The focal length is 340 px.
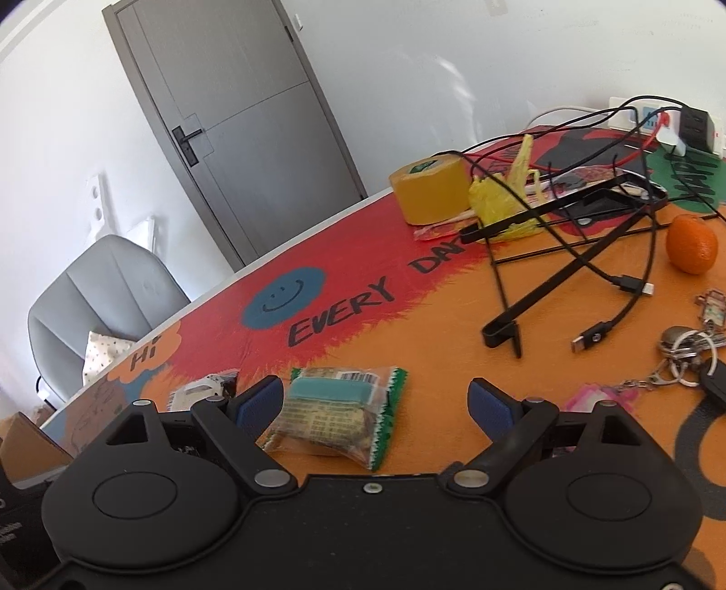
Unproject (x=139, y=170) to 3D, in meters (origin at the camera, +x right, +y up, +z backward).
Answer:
(-1.184, 0.650, -1.327)

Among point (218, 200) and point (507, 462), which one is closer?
point (507, 462)

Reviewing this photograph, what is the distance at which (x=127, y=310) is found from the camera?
735mm

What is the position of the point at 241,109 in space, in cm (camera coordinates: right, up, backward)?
(-66.4, 95.9, -142.6)

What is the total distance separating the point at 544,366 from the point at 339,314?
16.1cm

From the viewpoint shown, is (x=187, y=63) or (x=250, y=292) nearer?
(x=250, y=292)

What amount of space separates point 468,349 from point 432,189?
176 mm

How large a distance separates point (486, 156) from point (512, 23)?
335 millimetres

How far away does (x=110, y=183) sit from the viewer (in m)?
1.277

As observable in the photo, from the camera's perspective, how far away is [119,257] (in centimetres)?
70.9

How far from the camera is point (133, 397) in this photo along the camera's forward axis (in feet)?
0.956

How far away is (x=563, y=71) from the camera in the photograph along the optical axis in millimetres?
420

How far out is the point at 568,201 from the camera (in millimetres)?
253

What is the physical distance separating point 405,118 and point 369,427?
1.100m

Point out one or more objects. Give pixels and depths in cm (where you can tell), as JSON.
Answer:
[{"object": "green-edged snack packet", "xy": [336, 415], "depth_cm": 16.4}, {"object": "orange", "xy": [692, 244]}]

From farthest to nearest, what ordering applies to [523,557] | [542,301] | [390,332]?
[390,332] → [542,301] → [523,557]

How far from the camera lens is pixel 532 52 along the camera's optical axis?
44.9 centimetres

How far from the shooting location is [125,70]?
1049mm
